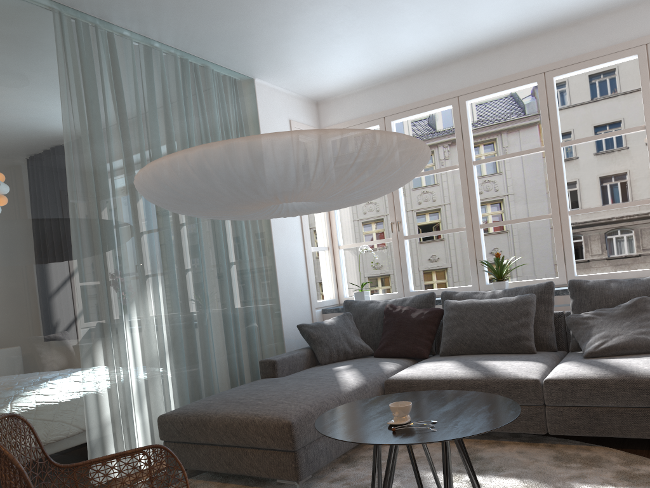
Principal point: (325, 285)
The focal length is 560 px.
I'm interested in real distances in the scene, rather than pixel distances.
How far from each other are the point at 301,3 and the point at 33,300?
7.71 ft

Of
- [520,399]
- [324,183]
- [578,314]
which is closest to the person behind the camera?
[324,183]

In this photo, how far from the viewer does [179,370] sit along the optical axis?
367 cm

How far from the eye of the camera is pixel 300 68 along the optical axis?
454 centimetres

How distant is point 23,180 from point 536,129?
5945 cm

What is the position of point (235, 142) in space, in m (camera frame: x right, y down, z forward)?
(-0.34, -0.55, 2.14)

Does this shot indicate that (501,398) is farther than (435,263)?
No

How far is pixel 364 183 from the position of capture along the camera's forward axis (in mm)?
2513

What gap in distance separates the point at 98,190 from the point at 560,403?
9.34 ft

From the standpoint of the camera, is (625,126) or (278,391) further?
(625,126)

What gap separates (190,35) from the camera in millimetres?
3744

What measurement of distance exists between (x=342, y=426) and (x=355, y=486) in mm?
743

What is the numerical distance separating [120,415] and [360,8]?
294 cm

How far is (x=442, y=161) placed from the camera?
61.8 meters

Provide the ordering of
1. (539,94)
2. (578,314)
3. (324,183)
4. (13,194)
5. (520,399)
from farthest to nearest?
(539,94), (578,314), (520,399), (13,194), (324,183)

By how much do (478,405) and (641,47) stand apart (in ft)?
10.4

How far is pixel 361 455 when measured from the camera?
3.33 m

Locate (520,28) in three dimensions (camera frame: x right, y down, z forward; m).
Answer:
(1.48, -1.94, 4.24)

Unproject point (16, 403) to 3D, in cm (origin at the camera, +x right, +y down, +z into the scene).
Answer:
(-152, 58, 276)

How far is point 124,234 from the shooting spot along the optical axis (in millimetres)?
3398

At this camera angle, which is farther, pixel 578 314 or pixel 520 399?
pixel 578 314

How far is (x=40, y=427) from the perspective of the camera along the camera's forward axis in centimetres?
285

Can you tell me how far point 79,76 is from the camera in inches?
127
